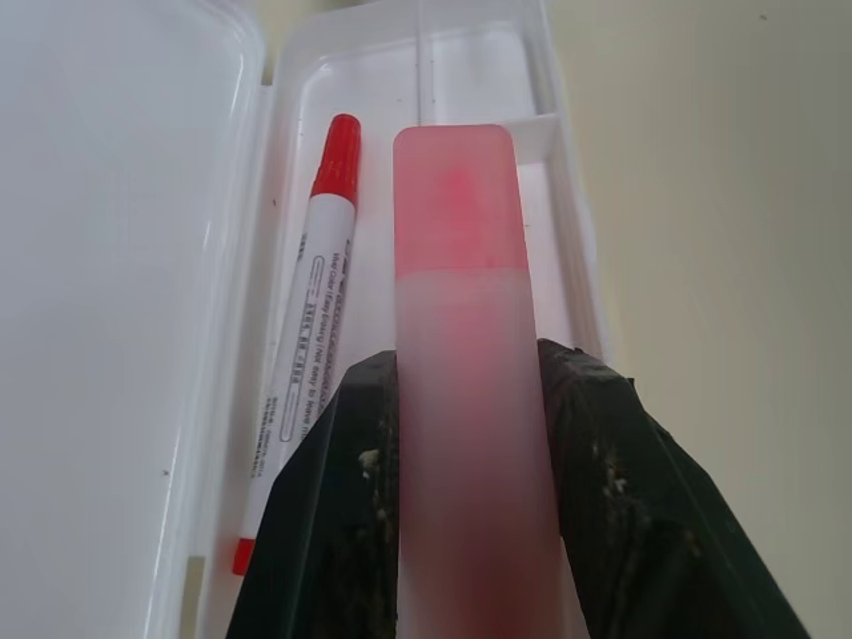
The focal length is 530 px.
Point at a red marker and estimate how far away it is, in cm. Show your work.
Location: (313, 334)
Edges: (280, 341), (334, 352)
Apparent span = sqrt((334 - 280)^2 + (352 - 341)^2) = 55 px
Physical span ≈ 1.4 cm
Depth = focal length * physical span / apparent span = 530 * 1.4 / 55 = 13.5 cm
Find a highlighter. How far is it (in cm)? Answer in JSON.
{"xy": [459, 334], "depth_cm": 9.5}
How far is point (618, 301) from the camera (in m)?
0.128
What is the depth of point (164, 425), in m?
0.121
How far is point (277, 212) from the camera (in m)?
0.155
